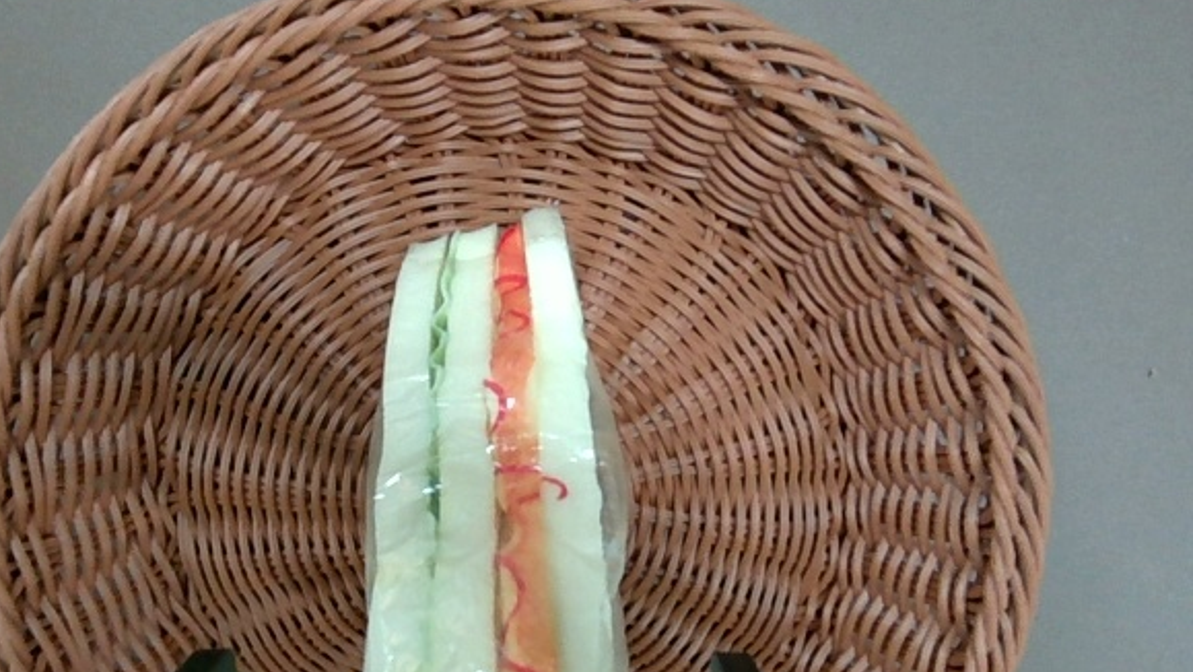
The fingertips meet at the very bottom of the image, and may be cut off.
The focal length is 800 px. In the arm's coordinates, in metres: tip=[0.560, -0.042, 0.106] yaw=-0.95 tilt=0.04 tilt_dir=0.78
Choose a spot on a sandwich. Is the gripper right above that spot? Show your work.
Sandwich: at (489, 545)
Where the gripper would land: (480, 664)
Error right in the image ~ 0.002 m
Error up in the image ~ 0.024 m
Image right, in the arm's axes = (cos(yaw), sin(yaw)) = (cos(-0.95), sin(-0.95)) = (0.582, -0.813)
Image up, in the arm's axes = (-sin(yaw), cos(yaw)) = (0.813, 0.582)
Move = error right * image right + error up * image up = 0.002 * (0.582, -0.813) + 0.024 * (0.813, 0.582) = (0.021, 0.012) m
Target = tip + move = (0.560, -0.042) + (0.021, 0.012) = (0.581, -0.030) m
Length of the move = sqrt(0.021**2 + 0.012**2) = 0.024 m
Lined up (within 0.02 m)? 0.024 >= 0.02, so no
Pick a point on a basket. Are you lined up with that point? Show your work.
Basket: at (823, 421)
Where the gripper would land: (480, 664)
Error right in the image ~ 0.102 m
Error up in the image ~ 0.036 m
Image right, in the arm's axes = (cos(yaw), sin(yaw)) = (cos(-0.95), sin(-0.95)) = (0.582, -0.813)
Image up, in the arm's axes = (-sin(yaw), cos(yaw)) = (0.813, 0.582)
Move = error right * image right + error up * image up = 0.102 * (0.582, -0.813) + 0.036 * (0.813, 0.582) = (0.089, -0.062) m
Target = tip + move = (0.560, -0.042) + (0.089, -0.062) = (0.649, -0.104) m
Length of the move = sqrt(0.089**2 + (-0.062)**2) = 0.108 m
Lined up (within 0.02 m)? 0.108 >= 0.02, so no
